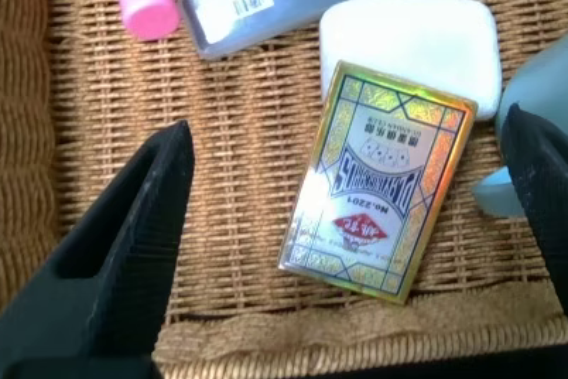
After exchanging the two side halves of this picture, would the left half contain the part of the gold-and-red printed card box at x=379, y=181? yes
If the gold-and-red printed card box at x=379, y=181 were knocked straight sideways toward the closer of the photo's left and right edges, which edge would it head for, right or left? right
